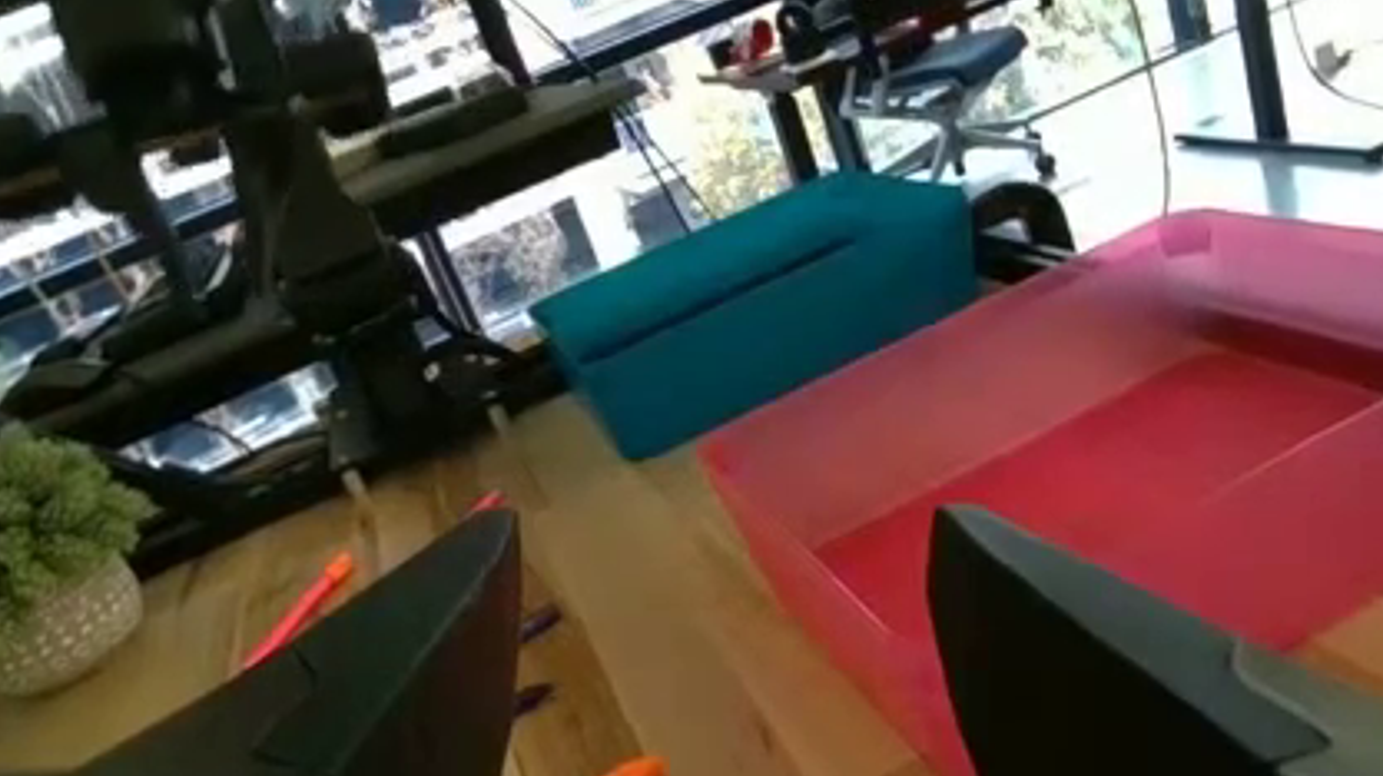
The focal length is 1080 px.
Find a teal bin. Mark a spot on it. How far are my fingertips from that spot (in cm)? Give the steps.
Where the fingertips would meet: at (744, 554), depth ≈ 10.9 cm
Teal bin: at (820, 276), depth ≈ 62.5 cm
Ahead = object depth − fingertip depth = 62.5 − 10.9 = 51.6 cm
Right of the fingertips ≈ 9.4 cm
Down from the fingertips ≈ -7.3 cm
Straight-line distance = √(ahead² + right² + down²) = √(51.6² + 9.4² + (-7.3)²) = 53.0 cm
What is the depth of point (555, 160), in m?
1.110
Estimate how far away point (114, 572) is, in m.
0.622
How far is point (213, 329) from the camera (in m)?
1.096
